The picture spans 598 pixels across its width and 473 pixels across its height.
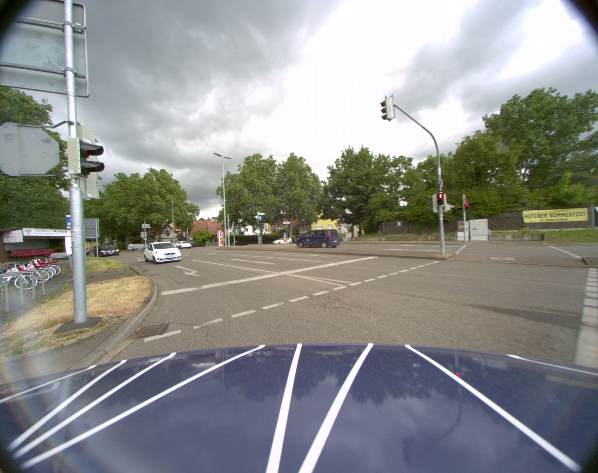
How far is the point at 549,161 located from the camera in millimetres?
26761

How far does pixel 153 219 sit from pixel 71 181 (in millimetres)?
56580

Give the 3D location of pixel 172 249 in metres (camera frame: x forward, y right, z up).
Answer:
(15.16, -9.19, -0.79)

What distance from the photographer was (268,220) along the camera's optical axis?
46448 mm

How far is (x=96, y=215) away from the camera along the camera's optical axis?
2004 inches

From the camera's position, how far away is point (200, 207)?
55.9 meters

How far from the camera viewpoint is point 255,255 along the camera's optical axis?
17.0m

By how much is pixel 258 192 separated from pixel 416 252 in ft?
118

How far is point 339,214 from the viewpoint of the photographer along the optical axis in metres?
30.4

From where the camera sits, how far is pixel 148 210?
46.7 m

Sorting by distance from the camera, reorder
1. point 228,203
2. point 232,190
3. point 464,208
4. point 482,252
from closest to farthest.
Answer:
1. point 482,252
2. point 464,208
3. point 232,190
4. point 228,203

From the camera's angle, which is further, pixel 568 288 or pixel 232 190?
pixel 232 190

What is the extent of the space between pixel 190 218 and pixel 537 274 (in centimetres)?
5795

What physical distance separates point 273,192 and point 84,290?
41.1 m

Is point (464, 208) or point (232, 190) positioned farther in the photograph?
point (232, 190)

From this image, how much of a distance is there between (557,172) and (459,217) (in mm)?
11957

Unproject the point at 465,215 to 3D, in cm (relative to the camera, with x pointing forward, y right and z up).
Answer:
(1934, 1527, 213)

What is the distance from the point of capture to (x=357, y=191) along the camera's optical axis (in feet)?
104

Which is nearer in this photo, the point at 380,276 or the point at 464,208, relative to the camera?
the point at 380,276

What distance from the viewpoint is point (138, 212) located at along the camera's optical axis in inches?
1790

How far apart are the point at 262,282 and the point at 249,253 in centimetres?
1131

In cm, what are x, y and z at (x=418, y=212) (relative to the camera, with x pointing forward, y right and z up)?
(2174, 1223, 269)

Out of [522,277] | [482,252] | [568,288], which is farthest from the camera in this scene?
[482,252]
